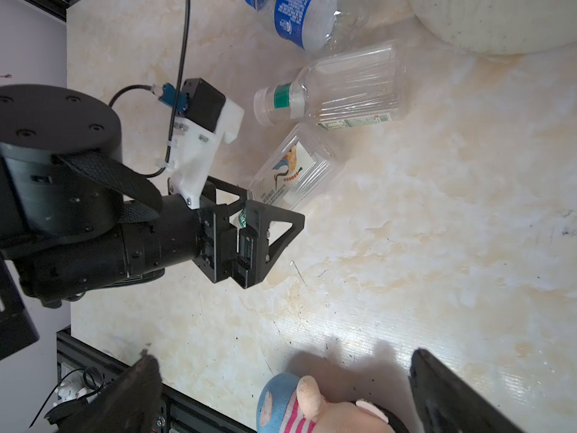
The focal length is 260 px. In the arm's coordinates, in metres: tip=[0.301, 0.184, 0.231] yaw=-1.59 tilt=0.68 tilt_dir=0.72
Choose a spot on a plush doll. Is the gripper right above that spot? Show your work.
Plush doll: at (306, 428)
Where the gripper would land: (375, 269)
Offset right in the image ~ -0.060 m
Offset up in the image ~ -0.149 m
Image right, in the arm's axes = (cos(yaw), sin(yaw)) = (cos(-1.59), sin(-1.59)) = (-0.019, -1.000)
Image up, in the arm's axes = (-sin(yaw), cos(yaw)) = (1.000, -0.019)
Move = offset right * image right + offset up * image up = -0.060 * (-0.019, -1.000) + (-0.149) * (1.000, -0.019) = (-0.148, 0.063) m
Goal = tip + move = (0.301, 0.184) + (-0.148, 0.063) = (0.153, 0.247) m
Distance to move = sqrt((-0.148)**2 + 0.063**2) = 0.161 m
Lined up (within 0.02 m)? 0.161 >= 0.02, so no
